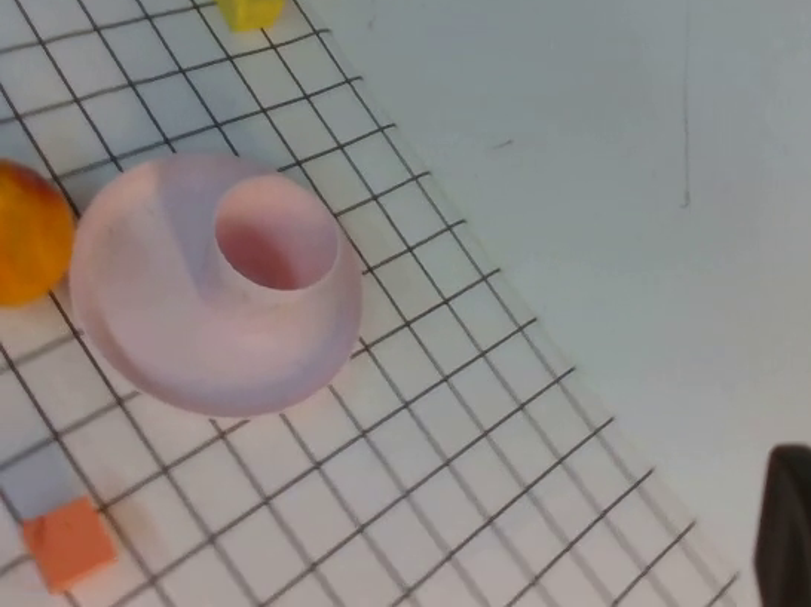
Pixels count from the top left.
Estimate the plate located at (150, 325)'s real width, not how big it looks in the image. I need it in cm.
approximately 18.7 centimetres
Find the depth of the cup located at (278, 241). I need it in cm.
approximately 61.4 centimetres
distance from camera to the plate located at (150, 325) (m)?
approximately 0.567 metres
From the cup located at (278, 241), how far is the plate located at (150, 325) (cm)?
approximately 10.0 centimetres
